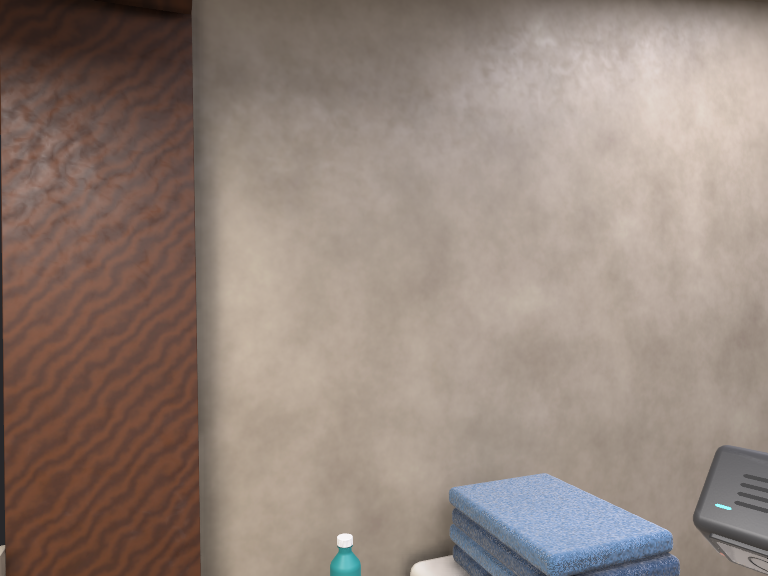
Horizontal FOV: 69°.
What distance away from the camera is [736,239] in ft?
6.085

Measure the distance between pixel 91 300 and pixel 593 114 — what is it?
1.428 meters

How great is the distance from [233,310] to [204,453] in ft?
1.074

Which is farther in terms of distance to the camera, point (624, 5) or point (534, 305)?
point (624, 5)

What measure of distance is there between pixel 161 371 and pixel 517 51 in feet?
4.110

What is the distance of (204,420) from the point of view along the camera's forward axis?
4.139 ft

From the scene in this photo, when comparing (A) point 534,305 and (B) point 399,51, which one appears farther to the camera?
(A) point 534,305

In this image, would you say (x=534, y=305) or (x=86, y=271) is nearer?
(x=86, y=271)

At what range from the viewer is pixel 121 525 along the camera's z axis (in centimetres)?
112.6

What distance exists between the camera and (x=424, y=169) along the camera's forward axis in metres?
1.464

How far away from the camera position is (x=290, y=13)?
4.424ft

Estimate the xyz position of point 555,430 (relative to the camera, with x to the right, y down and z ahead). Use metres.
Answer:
(0.487, 0.405, 1.590)

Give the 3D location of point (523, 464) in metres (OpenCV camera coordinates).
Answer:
(0.387, 0.489, 1.551)

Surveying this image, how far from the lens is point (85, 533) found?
110.4 centimetres

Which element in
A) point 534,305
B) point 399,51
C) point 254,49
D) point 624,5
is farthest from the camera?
point 624,5

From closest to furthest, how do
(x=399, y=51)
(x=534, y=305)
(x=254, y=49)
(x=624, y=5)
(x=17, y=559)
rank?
1. (x=17, y=559)
2. (x=254, y=49)
3. (x=399, y=51)
4. (x=534, y=305)
5. (x=624, y=5)

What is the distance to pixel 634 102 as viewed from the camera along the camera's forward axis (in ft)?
5.626

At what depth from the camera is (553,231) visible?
5.254 feet

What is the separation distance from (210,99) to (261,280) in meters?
0.429

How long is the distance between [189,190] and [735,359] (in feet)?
5.768

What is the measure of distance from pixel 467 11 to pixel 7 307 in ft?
4.297

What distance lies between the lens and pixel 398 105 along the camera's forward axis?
1.442 meters

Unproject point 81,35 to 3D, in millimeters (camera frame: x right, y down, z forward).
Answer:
(-605, -505, 1119)
